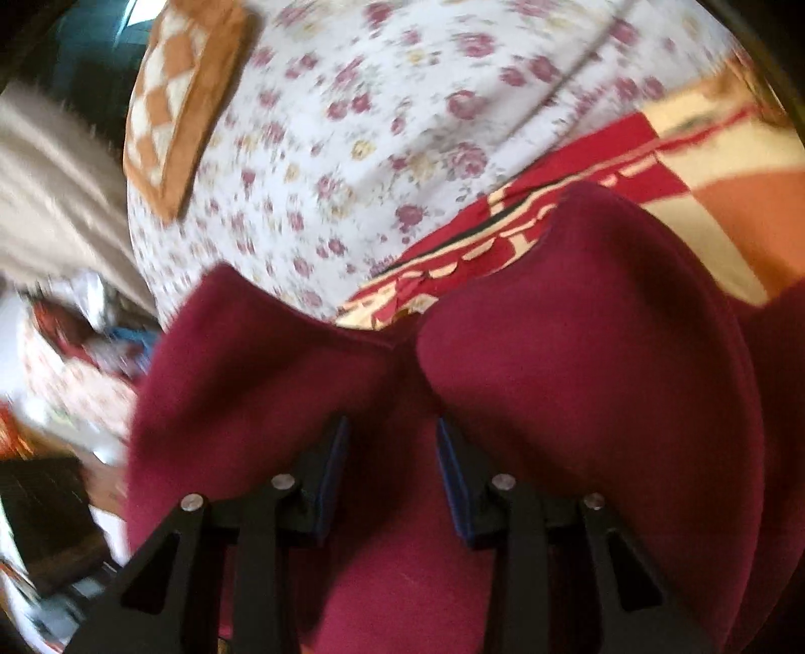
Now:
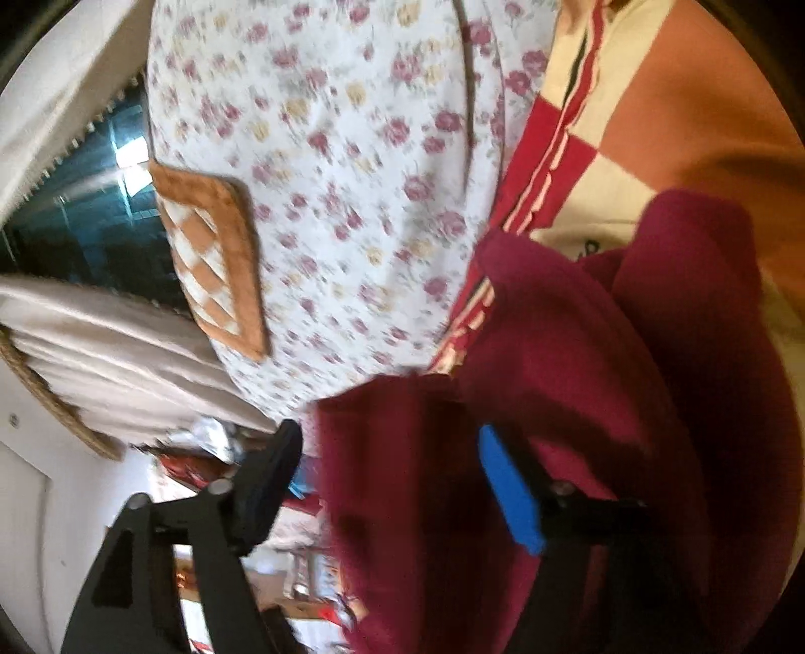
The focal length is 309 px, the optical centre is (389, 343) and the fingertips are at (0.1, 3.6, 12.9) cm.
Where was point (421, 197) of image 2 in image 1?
[461, 115]
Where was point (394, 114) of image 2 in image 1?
[487, 30]
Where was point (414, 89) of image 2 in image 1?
[528, 24]
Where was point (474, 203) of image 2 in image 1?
[508, 155]
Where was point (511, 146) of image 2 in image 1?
[581, 130]
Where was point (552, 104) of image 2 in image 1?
[652, 127]
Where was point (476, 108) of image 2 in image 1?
[577, 79]
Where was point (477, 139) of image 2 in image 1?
[555, 102]
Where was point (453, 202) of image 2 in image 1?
[488, 141]
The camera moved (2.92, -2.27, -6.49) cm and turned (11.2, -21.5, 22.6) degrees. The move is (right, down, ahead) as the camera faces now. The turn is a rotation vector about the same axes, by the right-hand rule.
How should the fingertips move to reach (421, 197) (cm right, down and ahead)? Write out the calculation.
Same point in image 1: (461, 115)
Lens distortion: too large to triangulate
Depth by eye ≈ 25.1 cm
Right of the camera ≈ 2.9 cm
Down from the camera ≈ -12.9 cm
Offset = (right, down, depth) - fingertips = (2.9, -12.9, 25.1) - (0.1, 3.6, 12.9) = (2.8, -16.5, 12.2) cm
Between the fingers? no
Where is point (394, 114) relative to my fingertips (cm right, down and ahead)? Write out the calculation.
Same point in image 1: (487, 30)
Lens distortion: too large to triangulate
Depth by eye ≈ 21.6 cm
Right of the camera ≈ 0.4 cm
Down from the camera ≈ -20.1 cm
Offset = (right, down, depth) - fingertips = (0.4, -20.1, 21.6) - (0.1, 3.6, 12.9) = (0.3, -23.7, 8.7) cm
Between the fingers? no
